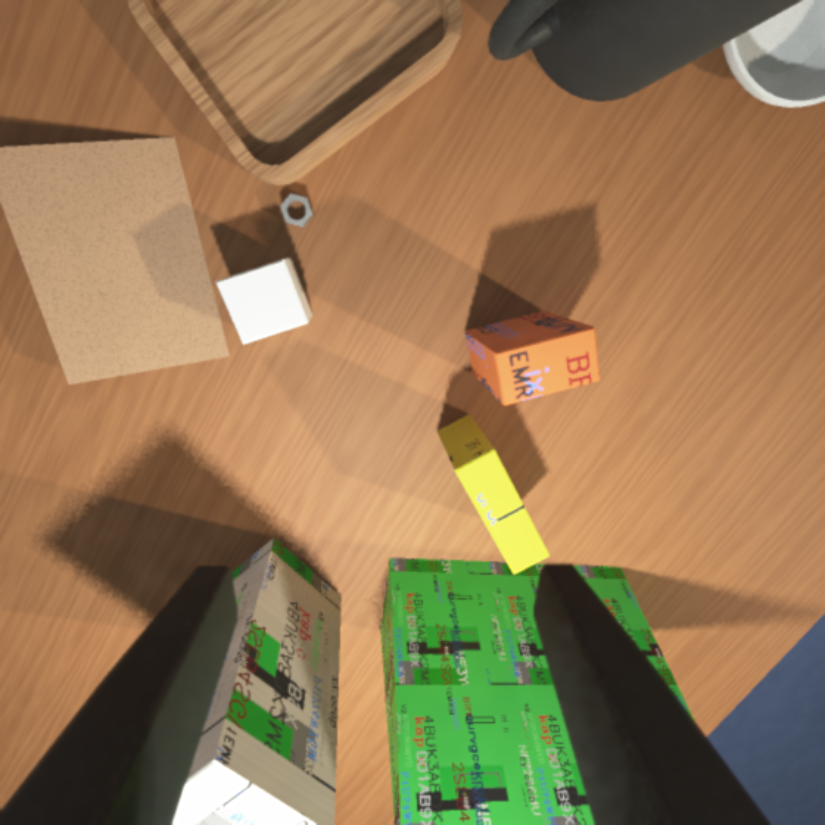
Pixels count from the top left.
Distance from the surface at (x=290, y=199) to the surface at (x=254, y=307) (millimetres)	54
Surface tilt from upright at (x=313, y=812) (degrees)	1
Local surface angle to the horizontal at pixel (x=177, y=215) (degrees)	12
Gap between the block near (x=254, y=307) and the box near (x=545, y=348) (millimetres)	80
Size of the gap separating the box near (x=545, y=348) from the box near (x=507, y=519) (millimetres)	23
